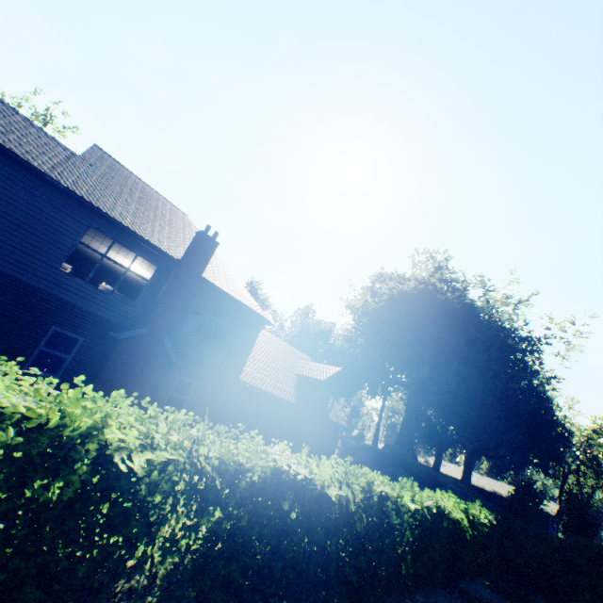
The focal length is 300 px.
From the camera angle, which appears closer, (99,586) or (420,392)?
(99,586)

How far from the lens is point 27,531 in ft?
9.40

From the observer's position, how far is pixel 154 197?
1662 cm

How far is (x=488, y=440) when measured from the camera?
174 feet

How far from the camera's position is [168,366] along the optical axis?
13.2 m

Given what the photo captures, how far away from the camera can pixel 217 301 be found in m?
14.8

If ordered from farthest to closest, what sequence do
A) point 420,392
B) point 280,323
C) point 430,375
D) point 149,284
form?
point 280,323 > point 420,392 > point 430,375 > point 149,284

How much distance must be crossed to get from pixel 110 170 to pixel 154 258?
578 cm

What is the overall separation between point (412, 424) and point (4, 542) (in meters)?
49.9

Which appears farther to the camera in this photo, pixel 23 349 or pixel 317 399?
pixel 317 399

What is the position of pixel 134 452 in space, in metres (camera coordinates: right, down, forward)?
(-1.78, 1.61, 3.21)

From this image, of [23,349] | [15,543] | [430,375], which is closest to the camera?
[15,543]

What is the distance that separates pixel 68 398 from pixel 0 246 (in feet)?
32.8

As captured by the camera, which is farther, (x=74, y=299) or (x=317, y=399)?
(x=317, y=399)

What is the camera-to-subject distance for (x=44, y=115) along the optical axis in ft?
93.6

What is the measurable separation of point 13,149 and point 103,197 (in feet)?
9.16

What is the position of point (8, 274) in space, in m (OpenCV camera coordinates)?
(-9.45, -0.86, 9.71)

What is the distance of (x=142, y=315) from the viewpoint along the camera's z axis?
12.5 m

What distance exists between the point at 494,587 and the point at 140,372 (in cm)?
1560

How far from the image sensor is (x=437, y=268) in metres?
41.8

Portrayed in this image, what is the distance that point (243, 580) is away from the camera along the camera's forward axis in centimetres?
432

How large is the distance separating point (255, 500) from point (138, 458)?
94.0 inches

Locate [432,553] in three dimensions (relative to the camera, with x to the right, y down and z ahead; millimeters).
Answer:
(3811, 7308, 8742)
